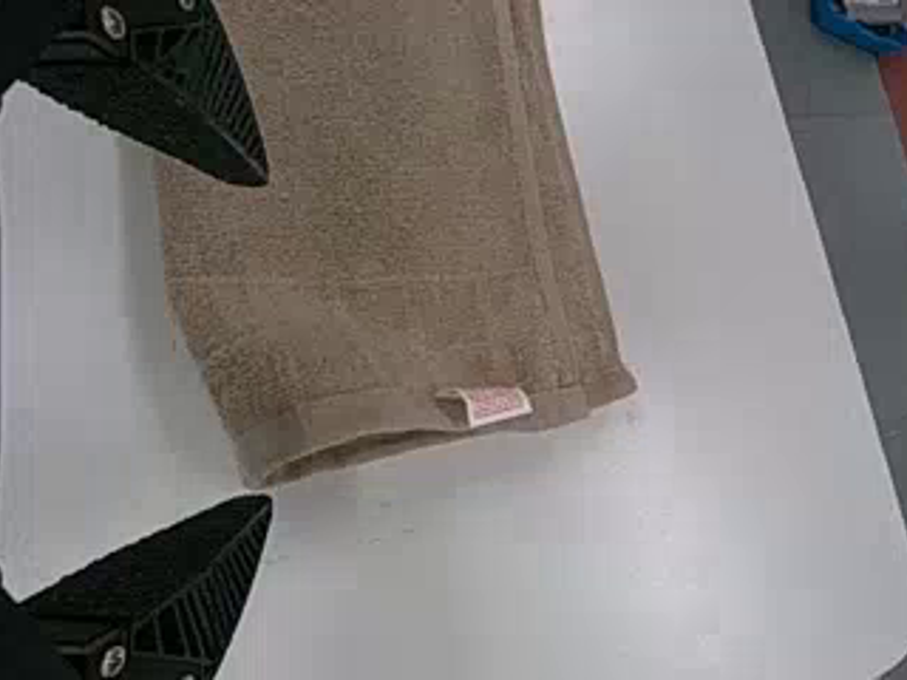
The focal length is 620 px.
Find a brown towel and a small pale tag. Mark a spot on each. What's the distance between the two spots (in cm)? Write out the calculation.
Brown towel: pixel (386, 281), depth ≈ 24.4 cm
Small pale tag: pixel (497, 403), depth ≈ 22.8 cm
Difference across the image ≈ 6.4 cm
Depth difference = 24.4 − 22.8 = 1.6 cm
Distance = √(difference across the image² + depth difference²) = √(6.4² + 1.6²) = 6.6 cm
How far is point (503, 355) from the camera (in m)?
0.258
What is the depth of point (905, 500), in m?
1.497
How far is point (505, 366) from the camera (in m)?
0.257
